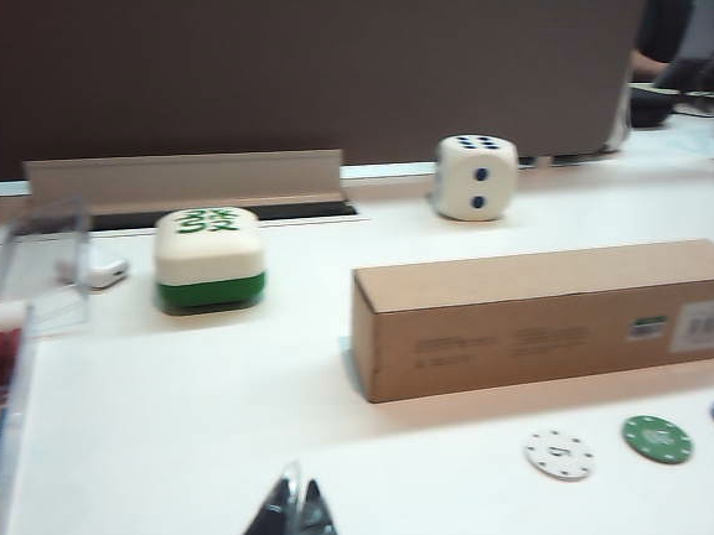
Question: Grasp planning: width of the die near <476, 165>? [millimetres] No need to be exact. Just the number.
Answer: 89

